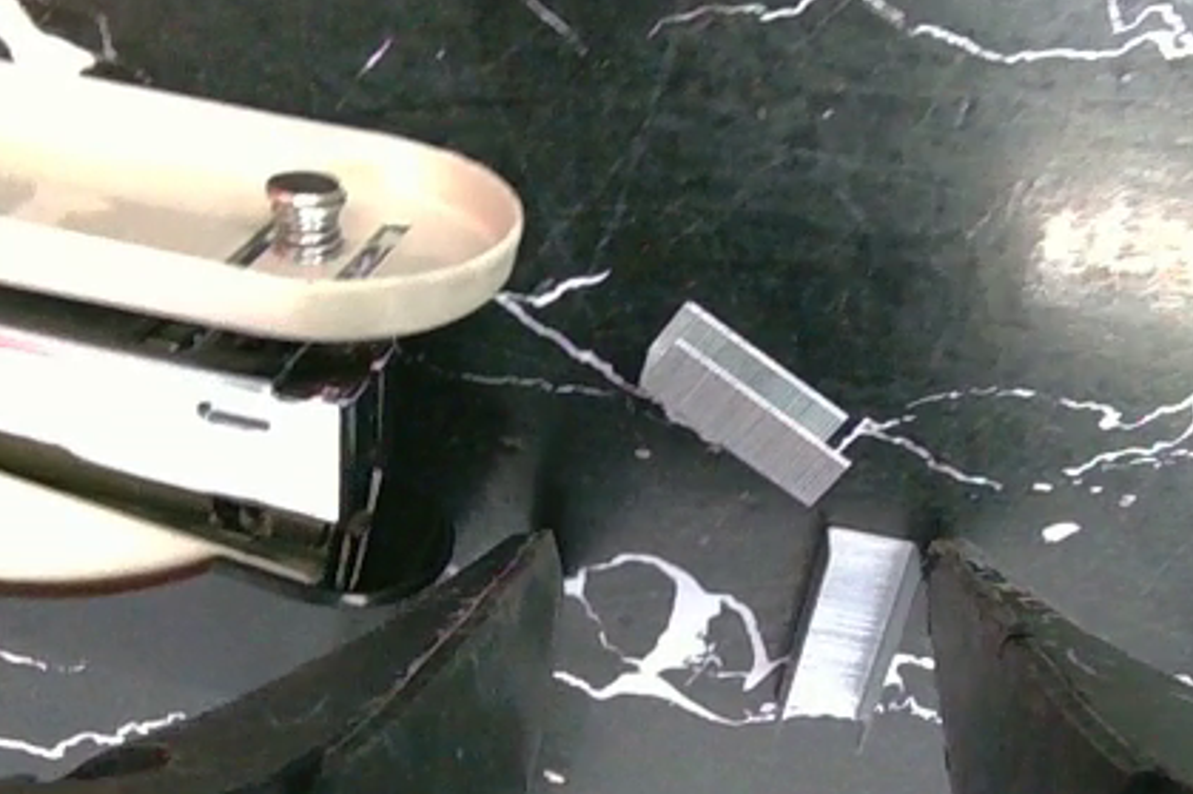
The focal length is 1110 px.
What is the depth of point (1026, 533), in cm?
15.0
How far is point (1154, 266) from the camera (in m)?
0.133
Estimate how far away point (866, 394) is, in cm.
14.1
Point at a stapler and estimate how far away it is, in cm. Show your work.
Position in the image: (126, 365)
Opposite edges: (90, 586), (186, 98)
Apparent size = sqrt((186 - 90)**2 + (586 - 98)**2) = 497 px
Real size ~ 5.7 cm
Depth = focal length * real size / apparent size = 1110 * 5.7 / 497 = 12.7 cm
